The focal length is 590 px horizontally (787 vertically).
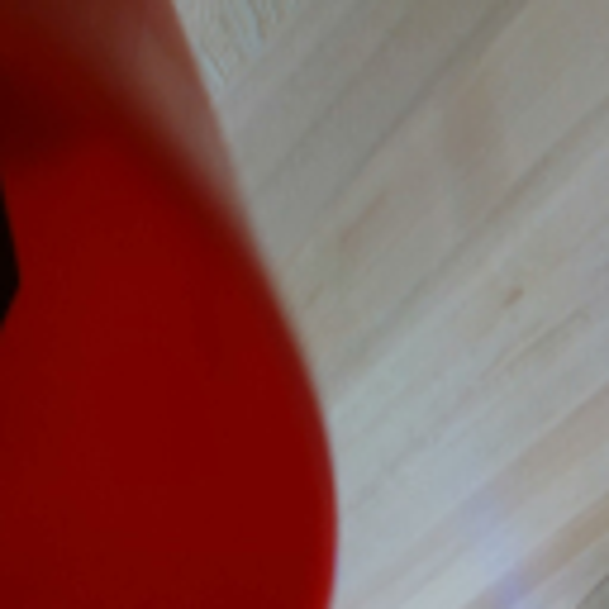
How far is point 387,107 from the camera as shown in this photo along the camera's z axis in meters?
0.143

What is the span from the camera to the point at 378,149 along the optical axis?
14.8 cm

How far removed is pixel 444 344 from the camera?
19.5 cm

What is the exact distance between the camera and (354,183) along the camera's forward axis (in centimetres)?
15.2

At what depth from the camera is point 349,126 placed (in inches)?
5.63

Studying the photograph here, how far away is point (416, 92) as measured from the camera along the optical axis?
14.3 centimetres

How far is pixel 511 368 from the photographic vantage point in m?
0.212

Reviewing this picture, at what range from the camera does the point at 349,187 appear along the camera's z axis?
0.152 metres

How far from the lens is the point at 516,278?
0.616 ft
